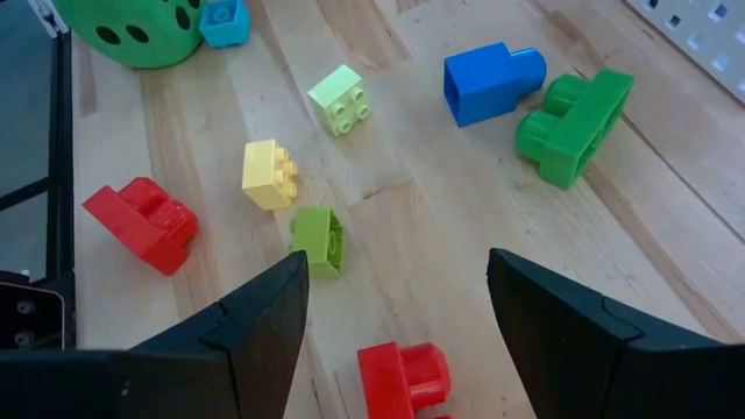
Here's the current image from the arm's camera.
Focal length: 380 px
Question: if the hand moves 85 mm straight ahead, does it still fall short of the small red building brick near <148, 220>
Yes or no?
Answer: yes

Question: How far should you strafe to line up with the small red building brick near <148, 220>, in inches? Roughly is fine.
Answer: 6 in left or so.

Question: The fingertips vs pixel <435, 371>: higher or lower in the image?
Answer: In the image, the fingertips appear higher than pixel <435, 371>.

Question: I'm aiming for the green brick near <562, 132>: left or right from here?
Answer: right

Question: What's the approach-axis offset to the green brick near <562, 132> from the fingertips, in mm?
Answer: About 104 mm.

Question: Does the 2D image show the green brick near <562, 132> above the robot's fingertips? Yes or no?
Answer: Yes.

